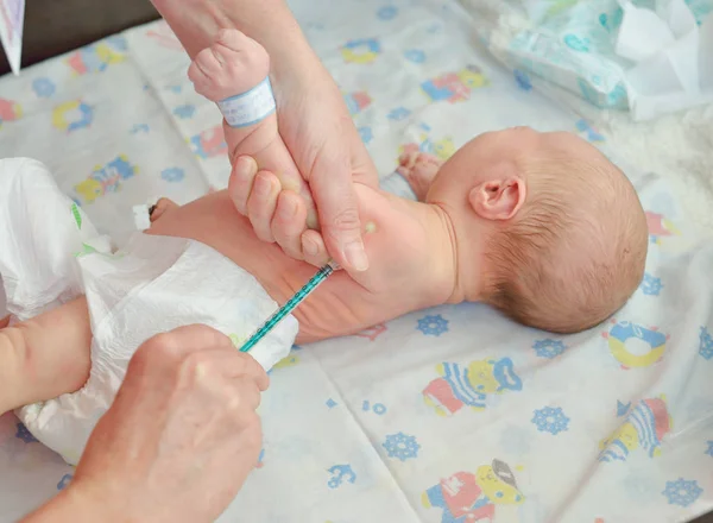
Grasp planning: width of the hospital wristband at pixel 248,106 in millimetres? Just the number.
16
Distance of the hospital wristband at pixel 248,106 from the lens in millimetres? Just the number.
563
